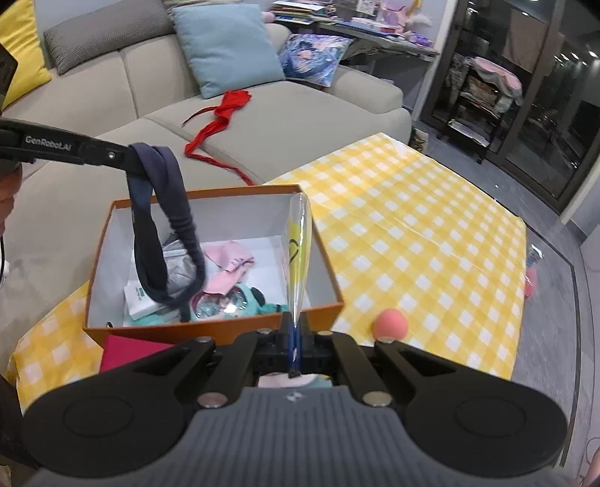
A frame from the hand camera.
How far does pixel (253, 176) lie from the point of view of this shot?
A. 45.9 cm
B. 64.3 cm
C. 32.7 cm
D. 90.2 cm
B. 64.3 cm
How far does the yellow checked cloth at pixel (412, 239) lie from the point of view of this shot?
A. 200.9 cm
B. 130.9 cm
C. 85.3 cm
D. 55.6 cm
D. 55.6 cm
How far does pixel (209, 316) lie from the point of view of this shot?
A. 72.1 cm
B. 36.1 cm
B. 36.1 cm
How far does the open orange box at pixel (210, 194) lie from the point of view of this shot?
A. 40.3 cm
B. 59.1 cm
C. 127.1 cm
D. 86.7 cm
A. 40.3 cm
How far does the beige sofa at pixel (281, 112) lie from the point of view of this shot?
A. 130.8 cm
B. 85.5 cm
B. 85.5 cm
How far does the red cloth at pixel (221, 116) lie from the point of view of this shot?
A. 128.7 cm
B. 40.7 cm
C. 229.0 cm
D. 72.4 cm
D. 72.4 cm
